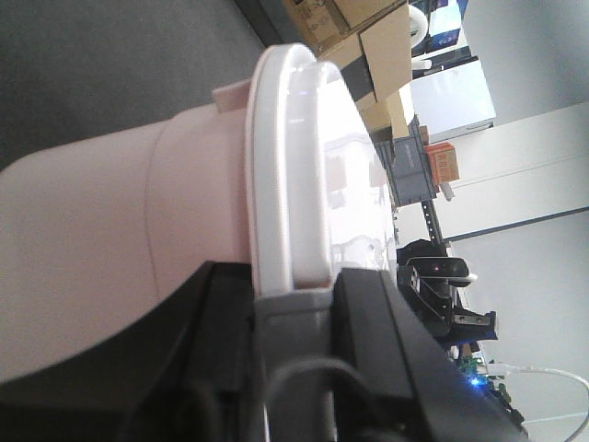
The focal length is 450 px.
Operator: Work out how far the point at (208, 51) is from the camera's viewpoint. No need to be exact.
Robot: 65 centimetres from the camera.
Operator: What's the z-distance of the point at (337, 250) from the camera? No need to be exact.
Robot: The point at (337, 250) sits about 14 centimetres away.
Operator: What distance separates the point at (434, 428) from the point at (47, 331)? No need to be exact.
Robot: They're about 13 centimetres apart.
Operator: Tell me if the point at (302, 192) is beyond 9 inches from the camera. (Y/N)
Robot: N.
